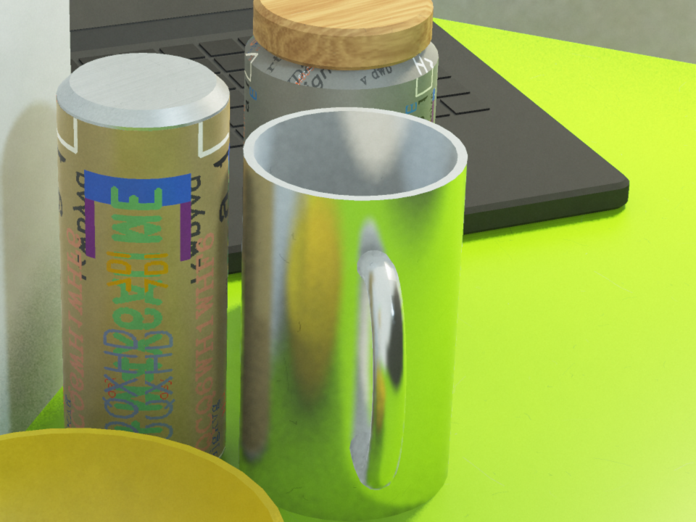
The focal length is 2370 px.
Can you measure the point at [106, 450] to the can seen at [145, 247], in centimetres? Answer in JSON.
=> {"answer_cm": 6.3}
Camera distance of the mug seen at [347, 307], in centimetres? Answer in JSON.
=> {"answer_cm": 72.0}
Of the two, the point at [474, 147] and the point at [213, 445], which is closest to the camera? Answer in JSON.
=> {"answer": "point at [213, 445]"}
